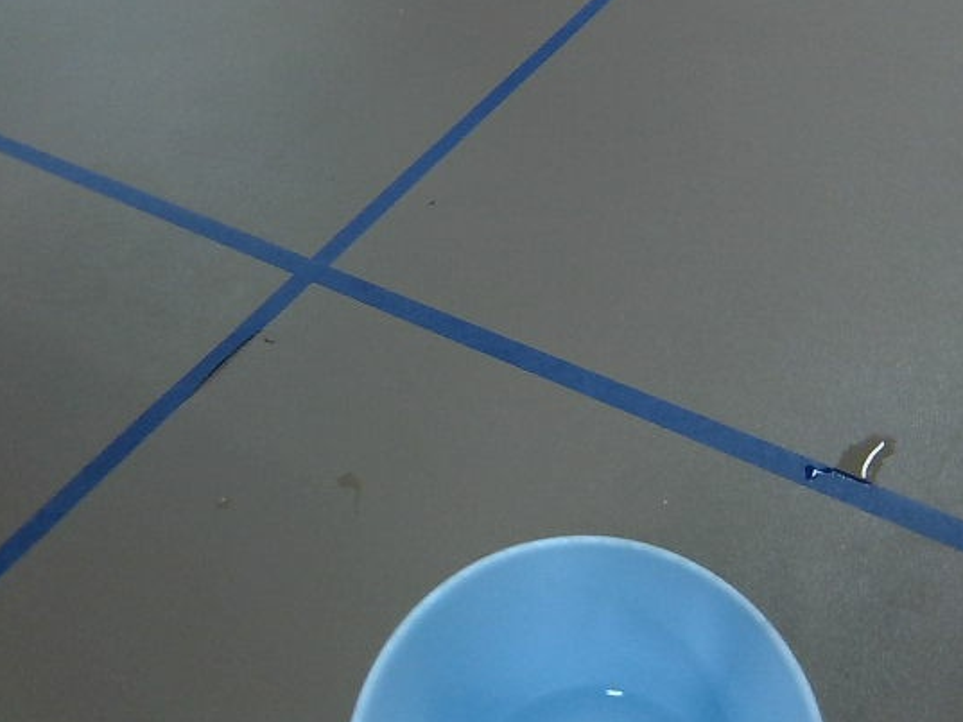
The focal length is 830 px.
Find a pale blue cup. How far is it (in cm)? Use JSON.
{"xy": [587, 688], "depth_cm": 19.4}
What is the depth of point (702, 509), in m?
0.249
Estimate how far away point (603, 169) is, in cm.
35.6
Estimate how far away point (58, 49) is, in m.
0.494
